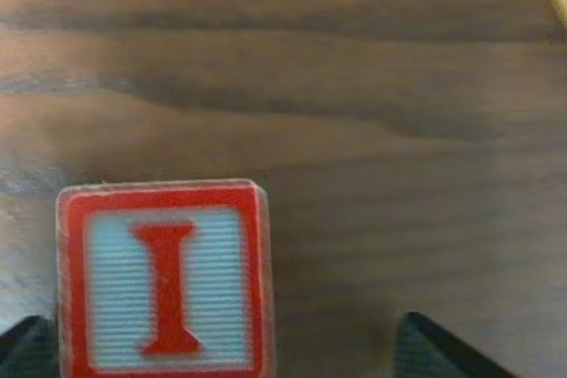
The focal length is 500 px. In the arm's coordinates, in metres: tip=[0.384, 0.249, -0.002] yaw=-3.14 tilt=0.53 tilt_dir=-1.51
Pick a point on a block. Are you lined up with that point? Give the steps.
Block: at (165, 309)
Where the gripper would land: (215, 354)
Gap right in the picture ≈ -0.007 m
Gap up in the picture ≈ 0.012 m
Picture right, in the arm's axes = (cos(yaw), sin(yaw)) = (cos(-3.14), sin(-3.14)) = (-1.000, -0.002)
Picture up, in the arm's axes = (-sin(yaw), cos(yaw)) = (0.002, -1.000)
Move = gap right × picture right + gap up × picture up = -0.007 × (-1.000, -0.002) + 0.012 × (0.002, -1.000) = (0.007, -0.012) m
Goal = tip + move = (0.384, 0.249) + (0.007, -0.012) = (0.391, 0.237) m
Length of the move = √(0.007² + (-0.012)²) = 0.014 m
Lined up (within 0.02 m)? 0.014 < 0.02, so yes
